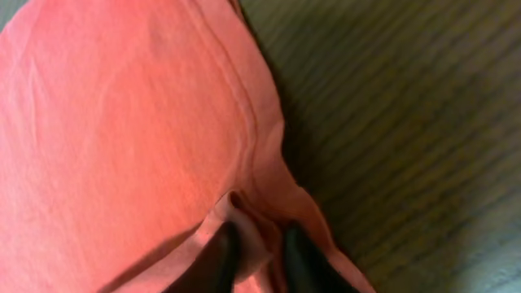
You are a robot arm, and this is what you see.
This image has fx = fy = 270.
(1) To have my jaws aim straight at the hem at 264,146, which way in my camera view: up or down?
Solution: up
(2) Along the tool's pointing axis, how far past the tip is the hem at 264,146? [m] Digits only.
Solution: 0.020
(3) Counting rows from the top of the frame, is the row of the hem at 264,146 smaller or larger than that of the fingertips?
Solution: smaller
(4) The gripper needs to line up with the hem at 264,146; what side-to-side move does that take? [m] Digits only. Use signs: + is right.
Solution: 0.003
